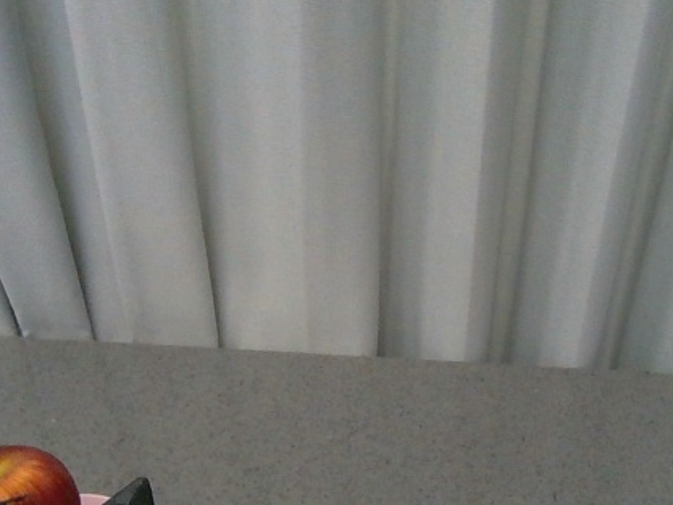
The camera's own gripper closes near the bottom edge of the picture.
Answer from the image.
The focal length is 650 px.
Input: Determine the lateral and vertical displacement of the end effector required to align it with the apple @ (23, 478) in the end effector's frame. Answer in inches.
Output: 7.4 to the left / 6.5 down
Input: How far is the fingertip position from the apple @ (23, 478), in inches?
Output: 12.4
